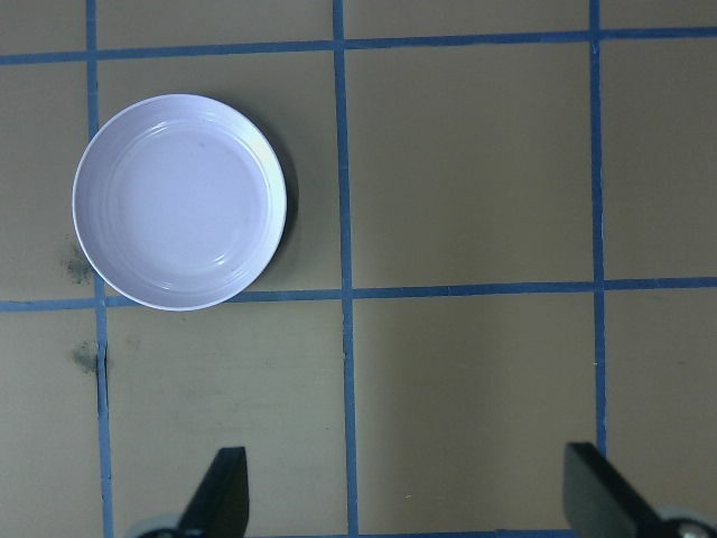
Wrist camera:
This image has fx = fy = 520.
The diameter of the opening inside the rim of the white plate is 18.8 cm.
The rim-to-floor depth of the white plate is 2.3 cm.
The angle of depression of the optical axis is 88 deg.
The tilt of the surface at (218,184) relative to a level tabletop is 1 deg.
